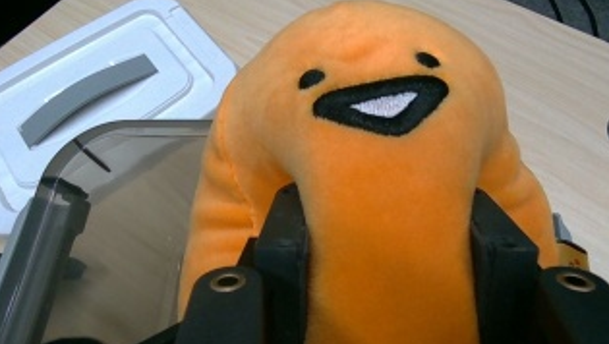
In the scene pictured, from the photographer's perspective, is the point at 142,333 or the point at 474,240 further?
the point at 142,333

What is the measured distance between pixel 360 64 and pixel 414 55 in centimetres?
1.2

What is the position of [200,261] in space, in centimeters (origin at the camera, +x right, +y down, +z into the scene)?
(-2.7, 2.4, 11.4)

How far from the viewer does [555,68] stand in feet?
1.202

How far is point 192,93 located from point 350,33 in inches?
12.49

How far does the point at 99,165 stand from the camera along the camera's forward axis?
0.222 metres

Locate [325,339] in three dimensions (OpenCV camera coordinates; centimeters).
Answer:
(0.4, 3.1, 7.6)

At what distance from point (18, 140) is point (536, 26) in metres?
0.485

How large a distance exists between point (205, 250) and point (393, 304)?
2.26 inches

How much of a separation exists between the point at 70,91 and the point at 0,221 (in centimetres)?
11.9

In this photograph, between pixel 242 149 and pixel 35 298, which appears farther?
pixel 35 298

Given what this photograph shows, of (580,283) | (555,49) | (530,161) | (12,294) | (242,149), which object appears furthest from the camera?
(555,49)

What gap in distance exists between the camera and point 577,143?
332 mm

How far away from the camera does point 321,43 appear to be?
0.096 m

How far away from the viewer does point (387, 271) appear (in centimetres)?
7.5

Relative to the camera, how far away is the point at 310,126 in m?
0.086

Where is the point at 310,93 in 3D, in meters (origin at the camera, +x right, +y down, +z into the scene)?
(0.001, -0.016, 0.090)

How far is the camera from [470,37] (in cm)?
39.2

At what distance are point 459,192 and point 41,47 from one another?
47.5 centimetres

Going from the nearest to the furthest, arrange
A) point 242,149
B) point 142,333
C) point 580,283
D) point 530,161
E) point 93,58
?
1. point 580,283
2. point 242,149
3. point 142,333
4. point 530,161
5. point 93,58

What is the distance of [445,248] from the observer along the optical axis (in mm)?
76

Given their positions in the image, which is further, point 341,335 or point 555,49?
point 555,49

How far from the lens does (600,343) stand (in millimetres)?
52
